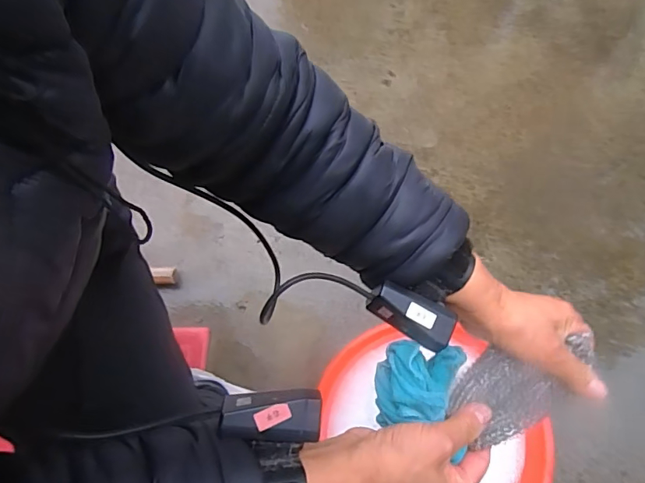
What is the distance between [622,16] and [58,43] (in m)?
1.378

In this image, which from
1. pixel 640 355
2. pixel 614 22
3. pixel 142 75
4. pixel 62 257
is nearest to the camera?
pixel 62 257

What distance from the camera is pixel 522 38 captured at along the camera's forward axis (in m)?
1.129

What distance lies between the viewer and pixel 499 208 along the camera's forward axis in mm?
965

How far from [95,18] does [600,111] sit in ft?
3.762

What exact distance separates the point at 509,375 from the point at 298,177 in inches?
9.46

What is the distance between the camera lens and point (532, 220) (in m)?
0.956

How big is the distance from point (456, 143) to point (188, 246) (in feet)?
2.030

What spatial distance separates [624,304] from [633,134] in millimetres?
408

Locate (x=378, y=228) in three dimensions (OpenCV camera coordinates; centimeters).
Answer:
(4.3, -1.0, 34.8)

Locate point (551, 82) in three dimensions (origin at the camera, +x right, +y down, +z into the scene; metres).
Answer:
(0.542, -0.376, 1.084)

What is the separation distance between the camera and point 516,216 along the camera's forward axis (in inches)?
37.71

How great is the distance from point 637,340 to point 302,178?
2.673ft

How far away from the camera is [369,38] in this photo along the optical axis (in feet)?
3.894

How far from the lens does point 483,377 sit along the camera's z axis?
1.252ft

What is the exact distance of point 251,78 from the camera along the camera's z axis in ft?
0.929

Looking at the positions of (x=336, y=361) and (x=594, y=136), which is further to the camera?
(x=594, y=136)

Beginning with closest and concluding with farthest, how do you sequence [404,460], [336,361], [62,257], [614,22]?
[62,257], [404,460], [336,361], [614,22]

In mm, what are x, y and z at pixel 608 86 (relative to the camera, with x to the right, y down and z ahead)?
(673, -364, 1071)

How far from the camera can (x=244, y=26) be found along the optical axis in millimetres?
274

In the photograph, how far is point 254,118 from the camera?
0.290m

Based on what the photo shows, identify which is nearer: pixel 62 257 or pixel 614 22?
pixel 62 257

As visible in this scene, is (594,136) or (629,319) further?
(594,136)
